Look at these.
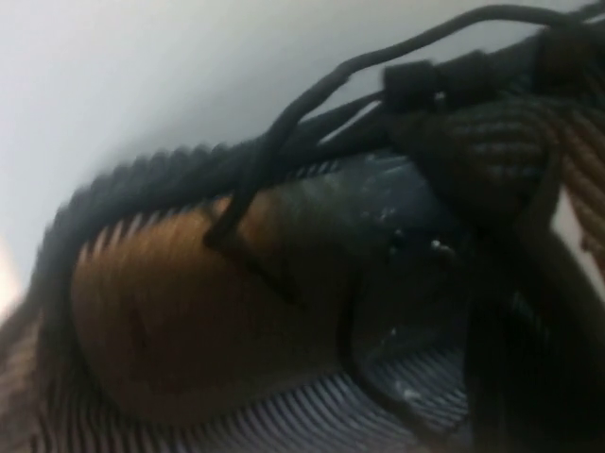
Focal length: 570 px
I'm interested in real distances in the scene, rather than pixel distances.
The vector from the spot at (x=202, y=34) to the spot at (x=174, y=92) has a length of 19 mm.
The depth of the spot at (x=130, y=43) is 174 mm.
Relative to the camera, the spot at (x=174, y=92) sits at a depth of 177 mm.
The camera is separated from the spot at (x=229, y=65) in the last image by 176 mm.
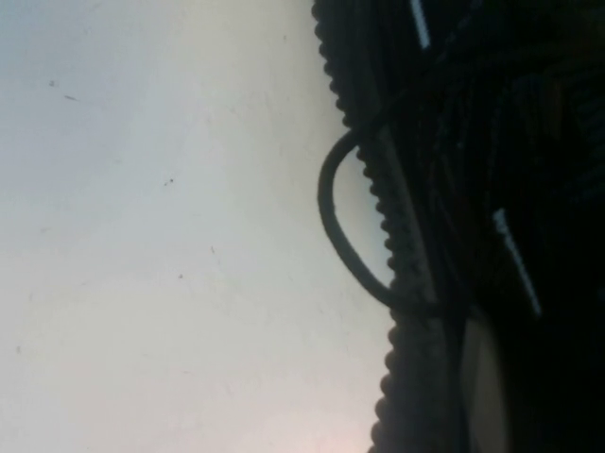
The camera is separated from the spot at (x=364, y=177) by 368 mm.
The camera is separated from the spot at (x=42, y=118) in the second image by 305 mm.
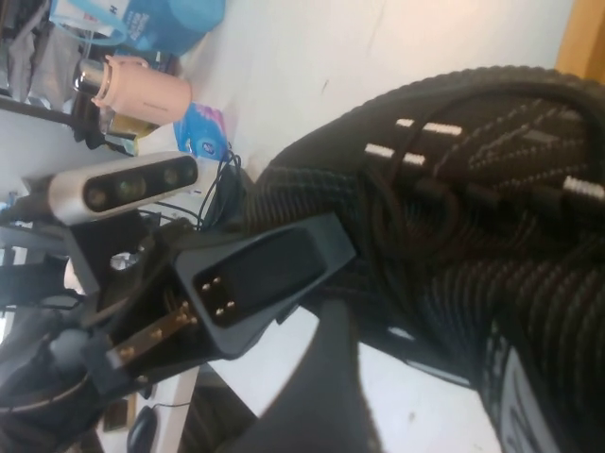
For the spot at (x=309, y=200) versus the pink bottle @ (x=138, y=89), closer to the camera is the spot at (x=309, y=200).
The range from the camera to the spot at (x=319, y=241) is 225 mm.
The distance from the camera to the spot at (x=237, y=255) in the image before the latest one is 336 mm.
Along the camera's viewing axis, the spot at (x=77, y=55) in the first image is 174 mm out.
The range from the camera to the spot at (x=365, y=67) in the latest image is 653 mm.
